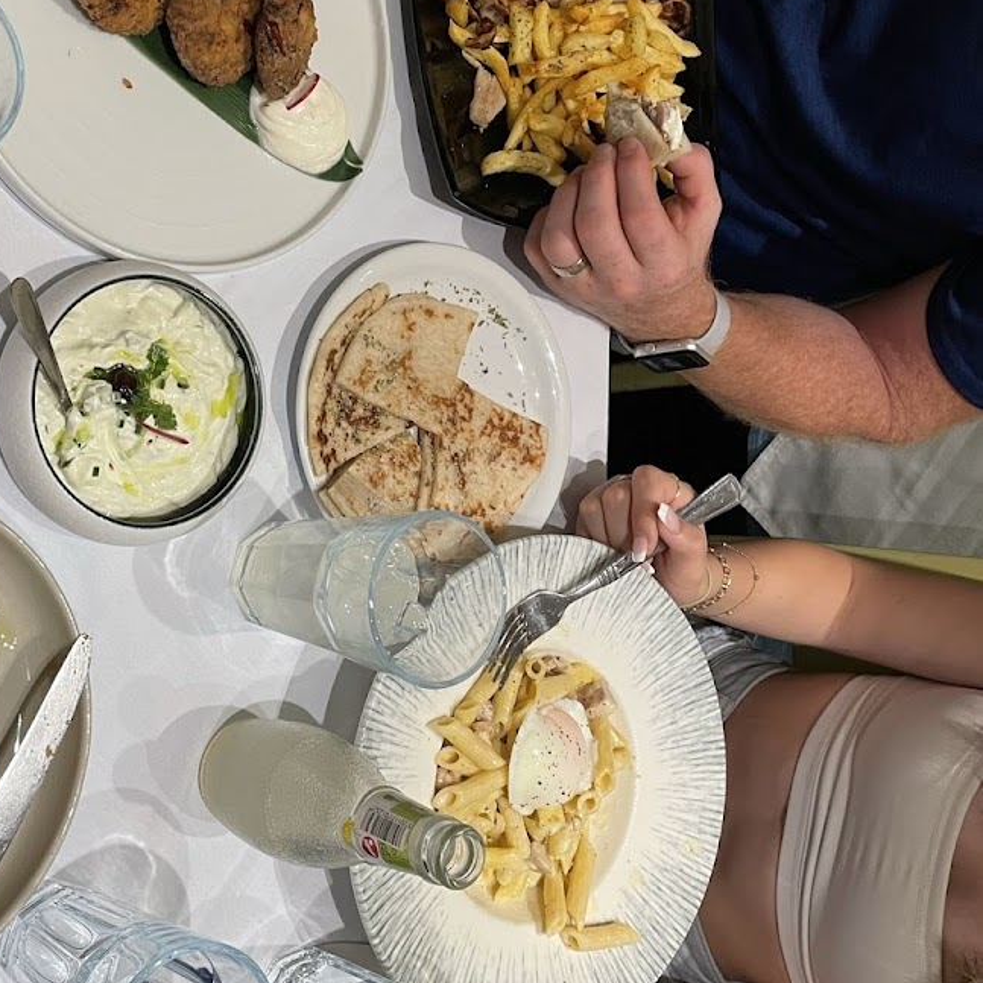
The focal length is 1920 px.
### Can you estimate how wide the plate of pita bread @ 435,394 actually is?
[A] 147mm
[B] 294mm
[A] 147mm

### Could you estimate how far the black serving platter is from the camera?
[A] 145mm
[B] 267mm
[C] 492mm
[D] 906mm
[D] 906mm

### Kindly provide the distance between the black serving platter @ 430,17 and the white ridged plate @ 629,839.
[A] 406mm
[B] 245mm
[A] 406mm

